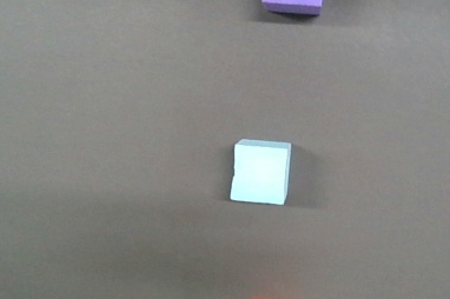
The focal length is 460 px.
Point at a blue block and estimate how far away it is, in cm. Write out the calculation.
Location: (262, 161)
Edges: (258, 201), (263, 141)
Size in the image = sqrt((263 - 258)^2 + (201 - 141)^2) = 60 px
Physical size ≈ 6.5 cm
Depth = focal length * physical size / size in the image = 460 * 6.5 / 60 = 49.8 cm
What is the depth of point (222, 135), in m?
0.551
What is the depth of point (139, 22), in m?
0.536
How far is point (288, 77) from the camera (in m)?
0.529
